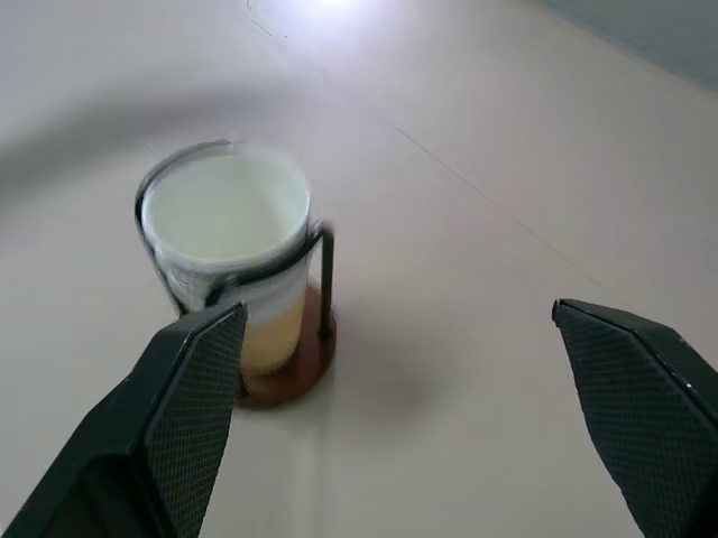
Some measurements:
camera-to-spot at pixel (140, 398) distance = 6.2 centimetres
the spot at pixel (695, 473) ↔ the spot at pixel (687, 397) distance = 1.0 centimetres
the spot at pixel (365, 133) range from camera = 43.0 centimetres
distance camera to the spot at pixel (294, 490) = 23.3 centimetres
